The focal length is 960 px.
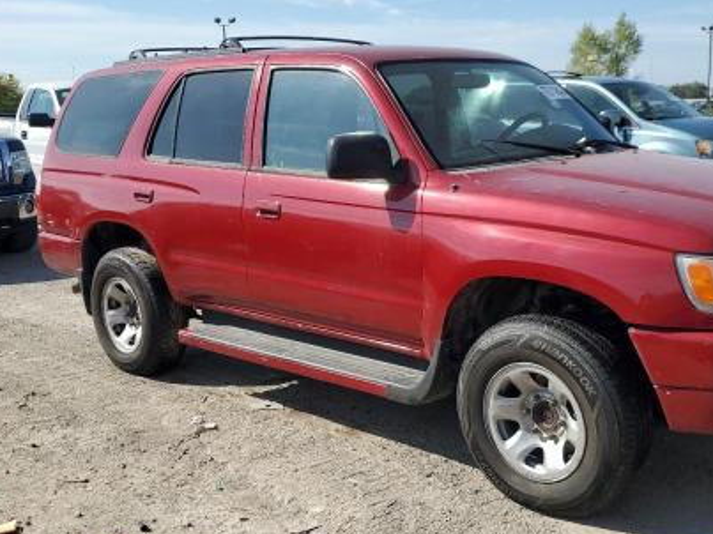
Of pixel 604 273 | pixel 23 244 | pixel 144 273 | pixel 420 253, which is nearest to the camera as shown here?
pixel 604 273

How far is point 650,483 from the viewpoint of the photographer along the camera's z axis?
13.4 feet

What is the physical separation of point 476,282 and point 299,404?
5.81 feet

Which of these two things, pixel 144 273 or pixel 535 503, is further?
pixel 144 273

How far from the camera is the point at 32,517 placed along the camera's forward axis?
411 cm

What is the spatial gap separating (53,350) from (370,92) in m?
3.42

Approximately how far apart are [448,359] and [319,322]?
835mm

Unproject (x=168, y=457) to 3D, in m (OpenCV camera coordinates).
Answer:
(-0.91, 0.93, 4.71)

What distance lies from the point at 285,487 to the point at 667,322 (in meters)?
1.86

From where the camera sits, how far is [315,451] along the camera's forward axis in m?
4.67

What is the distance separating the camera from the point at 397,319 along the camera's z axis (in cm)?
433

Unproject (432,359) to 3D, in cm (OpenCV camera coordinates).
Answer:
(33, 40, 414)

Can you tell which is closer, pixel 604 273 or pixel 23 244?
pixel 604 273

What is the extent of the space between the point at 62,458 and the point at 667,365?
116 inches

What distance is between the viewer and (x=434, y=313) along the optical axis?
4108 millimetres

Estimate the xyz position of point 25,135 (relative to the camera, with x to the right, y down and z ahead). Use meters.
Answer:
(-5.24, -2.09, 15.61)

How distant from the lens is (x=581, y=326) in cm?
372

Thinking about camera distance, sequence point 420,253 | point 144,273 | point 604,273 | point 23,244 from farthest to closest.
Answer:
point 23,244 > point 144,273 > point 420,253 > point 604,273

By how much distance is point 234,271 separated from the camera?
201 inches

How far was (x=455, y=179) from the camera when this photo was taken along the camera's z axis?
411 cm

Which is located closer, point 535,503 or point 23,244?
point 535,503

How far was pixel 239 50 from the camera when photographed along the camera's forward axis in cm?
547

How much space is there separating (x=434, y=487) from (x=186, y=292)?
2.02m
